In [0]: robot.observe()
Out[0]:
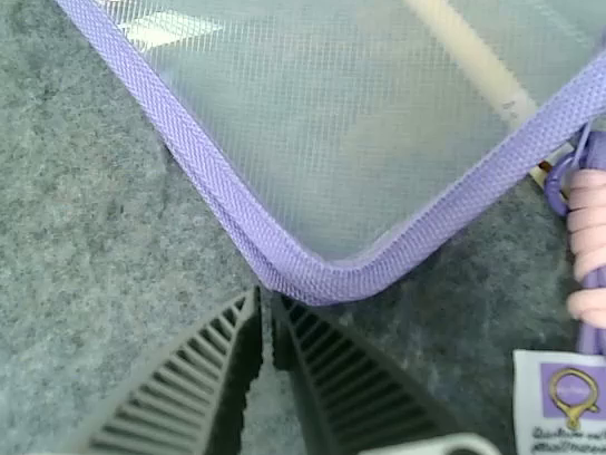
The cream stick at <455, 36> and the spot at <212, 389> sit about 14.6 centimeters from each other.
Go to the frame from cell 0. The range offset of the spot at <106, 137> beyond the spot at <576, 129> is 3.0 centimeters.
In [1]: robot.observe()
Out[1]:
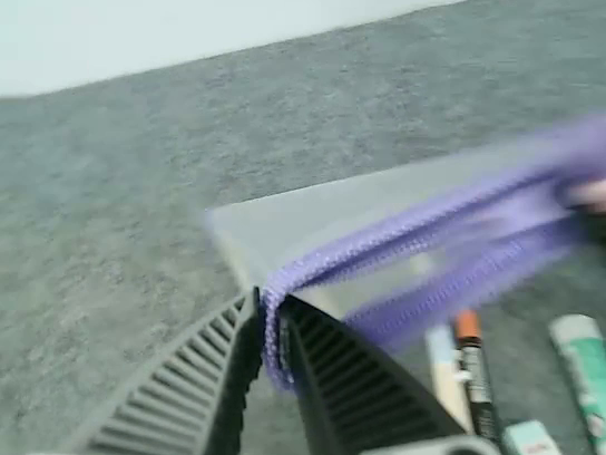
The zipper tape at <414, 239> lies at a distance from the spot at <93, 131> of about 34.5 centimeters.
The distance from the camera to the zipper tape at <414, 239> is 12.9 centimeters.
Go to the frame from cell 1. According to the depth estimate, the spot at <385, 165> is 35.9 centimeters from the camera.
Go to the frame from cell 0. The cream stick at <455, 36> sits 17.7 centimeters from the camera.
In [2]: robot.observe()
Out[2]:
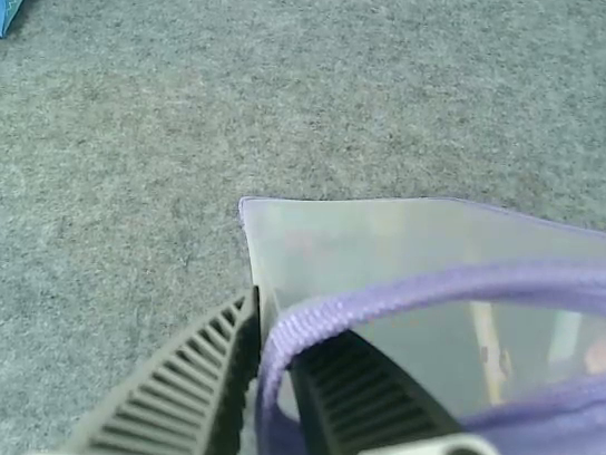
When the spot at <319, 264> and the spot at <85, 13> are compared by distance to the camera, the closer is the spot at <319, 264>.
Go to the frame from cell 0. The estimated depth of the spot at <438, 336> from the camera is 15.2 centimeters.
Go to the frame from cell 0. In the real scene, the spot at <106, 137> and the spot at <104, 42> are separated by 3.1 centimeters, point to point.
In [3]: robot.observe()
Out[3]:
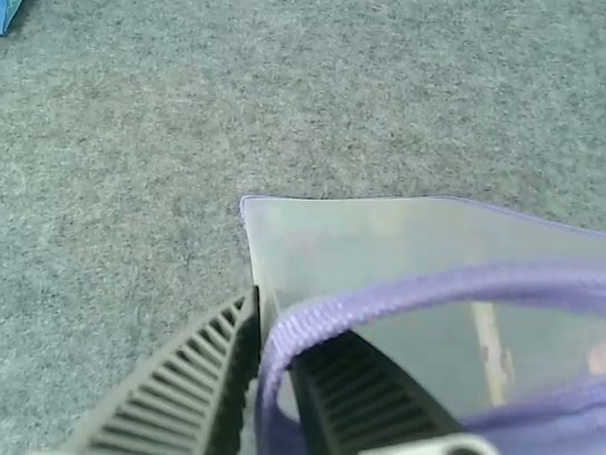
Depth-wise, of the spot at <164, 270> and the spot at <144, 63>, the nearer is the spot at <164, 270>.
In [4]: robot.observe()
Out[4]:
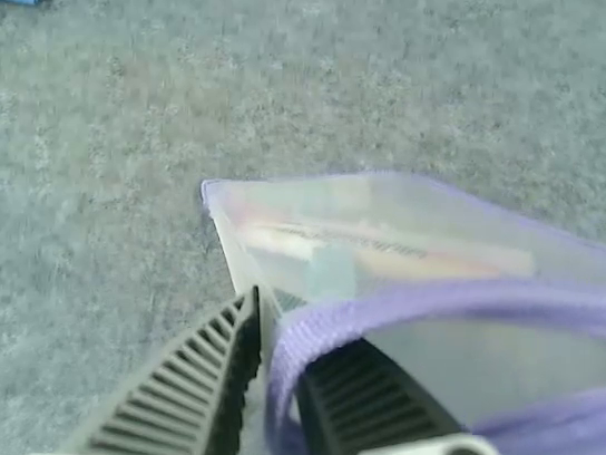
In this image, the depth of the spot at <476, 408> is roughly 23.9 centimeters.
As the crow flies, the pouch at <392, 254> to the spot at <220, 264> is 9.6 centimeters.
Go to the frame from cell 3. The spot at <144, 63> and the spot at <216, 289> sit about 17.1 centimeters from each other.
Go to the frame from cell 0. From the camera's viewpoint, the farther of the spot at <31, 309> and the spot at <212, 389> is the spot at <31, 309>.
